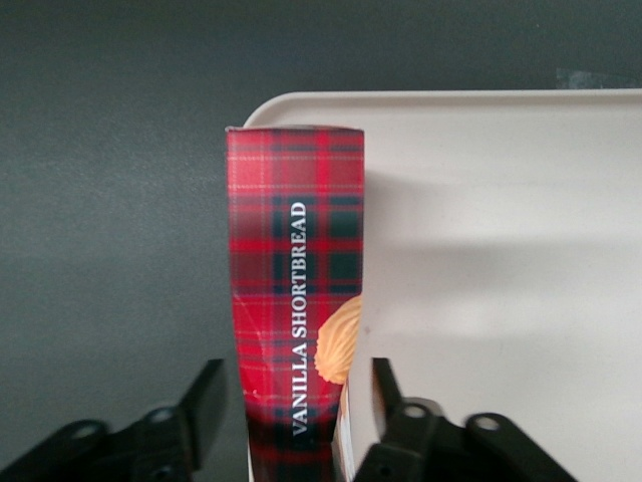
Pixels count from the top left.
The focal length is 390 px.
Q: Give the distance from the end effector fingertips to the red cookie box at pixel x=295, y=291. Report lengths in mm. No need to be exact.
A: 65
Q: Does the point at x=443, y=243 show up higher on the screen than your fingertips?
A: yes
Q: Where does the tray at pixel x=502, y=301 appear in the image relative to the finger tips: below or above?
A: above
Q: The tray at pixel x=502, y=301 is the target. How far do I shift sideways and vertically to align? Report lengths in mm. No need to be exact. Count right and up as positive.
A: (+116, +10)
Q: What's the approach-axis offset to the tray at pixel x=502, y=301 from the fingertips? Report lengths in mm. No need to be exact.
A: 63
